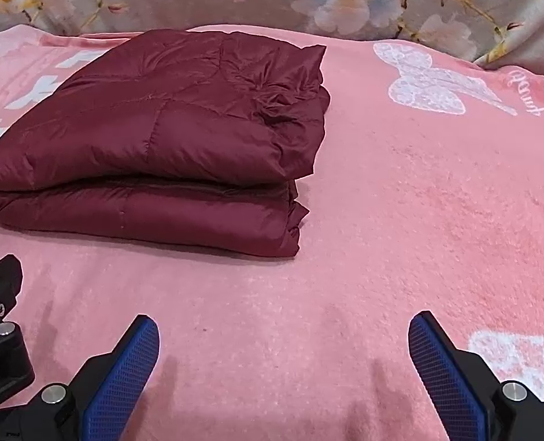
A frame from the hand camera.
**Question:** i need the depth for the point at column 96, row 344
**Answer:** 15.5 centimeters from the camera.

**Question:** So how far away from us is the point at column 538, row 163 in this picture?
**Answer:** Roughly 31.1 centimeters.

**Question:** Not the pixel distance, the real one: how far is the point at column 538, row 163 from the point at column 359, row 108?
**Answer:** Looks like 21.6 centimeters.

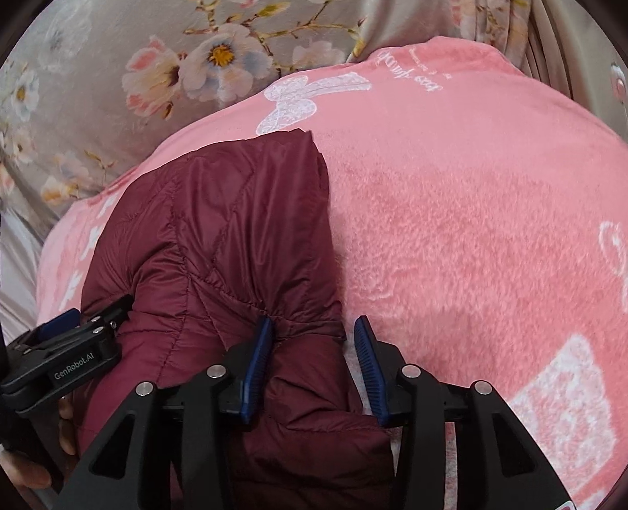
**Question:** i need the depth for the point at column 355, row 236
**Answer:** 16.5 centimeters from the camera.

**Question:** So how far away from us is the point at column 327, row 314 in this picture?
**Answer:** Roughly 12.4 centimeters.

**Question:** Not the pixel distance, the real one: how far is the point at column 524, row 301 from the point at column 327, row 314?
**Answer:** Looks like 10.9 centimeters.

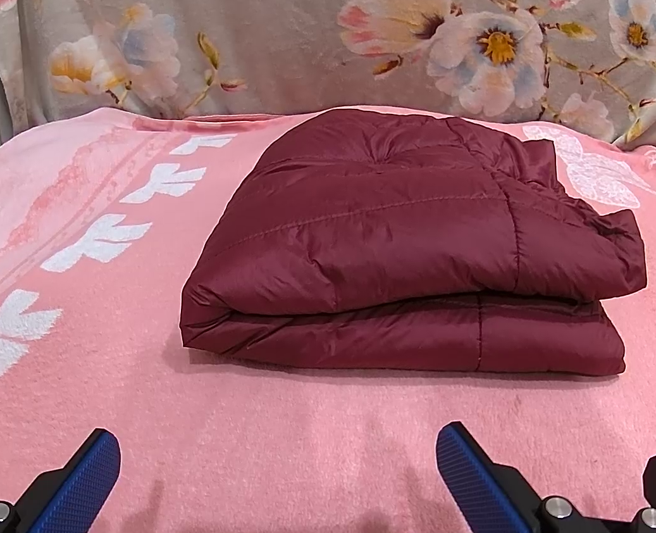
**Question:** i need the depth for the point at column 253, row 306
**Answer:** 18.3 centimeters from the camera.

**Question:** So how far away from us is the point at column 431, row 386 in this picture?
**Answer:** Roughly 18.3 centimeters.

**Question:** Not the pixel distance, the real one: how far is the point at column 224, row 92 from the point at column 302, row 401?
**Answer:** Looks like 60.0 centimeters.

